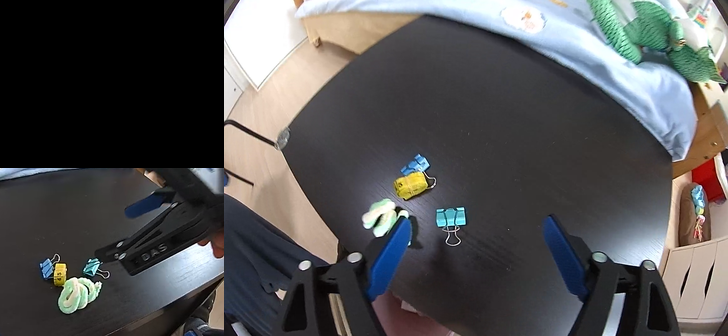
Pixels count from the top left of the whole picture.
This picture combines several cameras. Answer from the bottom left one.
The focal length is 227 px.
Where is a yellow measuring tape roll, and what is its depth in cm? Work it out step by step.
Position in the image: (59, 274)
Edges: (59, 263), (59, 286)
Span in the image = 286 − 263 = 23 px
Actual span ≈ 3.0 cm
Depth = focal length × actual span ÷ span in the image = 227 × 3.0 ÷ 23 = 29.6 cm
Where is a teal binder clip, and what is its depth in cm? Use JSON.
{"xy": [92, 267], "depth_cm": 30.2}
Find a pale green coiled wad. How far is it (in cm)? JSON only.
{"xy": [77, 295], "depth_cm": 24.2}
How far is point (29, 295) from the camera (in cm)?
26.8
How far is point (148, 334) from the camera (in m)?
0.471
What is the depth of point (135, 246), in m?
0.192
